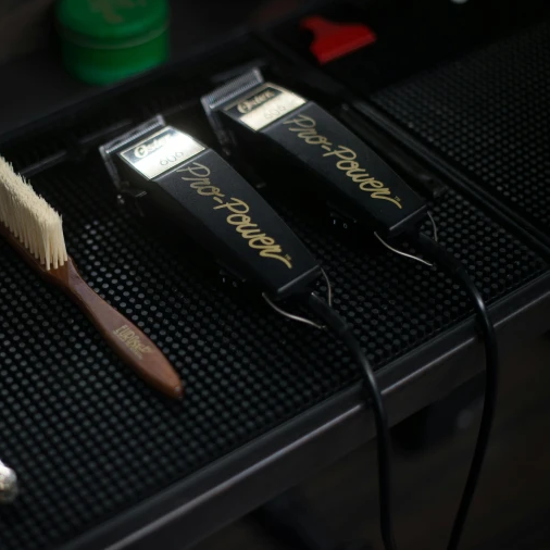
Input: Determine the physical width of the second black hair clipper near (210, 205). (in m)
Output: 0.046 m
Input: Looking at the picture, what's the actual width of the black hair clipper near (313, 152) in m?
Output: 0.044 m
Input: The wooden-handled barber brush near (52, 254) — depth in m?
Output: 0.848 m
